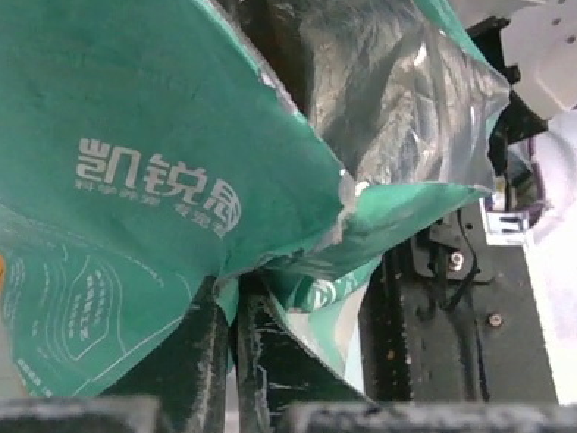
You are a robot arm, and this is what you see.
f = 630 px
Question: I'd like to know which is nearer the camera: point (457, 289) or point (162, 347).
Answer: Point (162, 347)

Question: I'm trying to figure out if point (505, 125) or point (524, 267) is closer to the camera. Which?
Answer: Point (505, 125)

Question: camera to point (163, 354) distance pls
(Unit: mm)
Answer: ~94 mm

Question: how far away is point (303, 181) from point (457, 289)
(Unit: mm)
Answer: ~430 mm

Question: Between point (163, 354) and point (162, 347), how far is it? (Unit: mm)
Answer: ~3 mm

